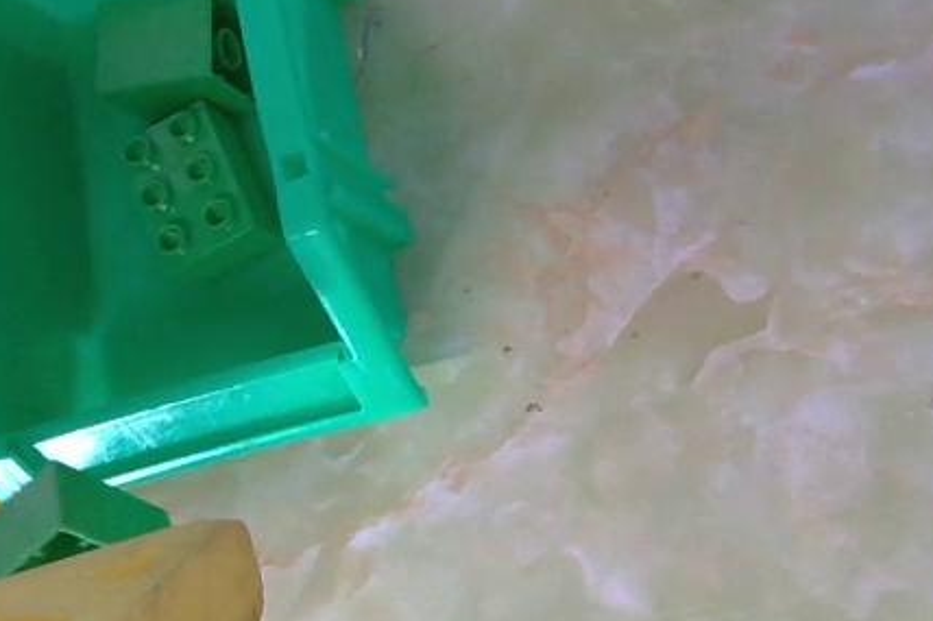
### The distance from the gripper fingertips to the green lego seen at 206,210 is what?
about 20 cm

### For the green bin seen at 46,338, what's the left/right correction for the gripper?
16 cm to the left

### If the hand keeps moving straight where it points, how far until the fingertips are level with the green bin?
about 14 cm

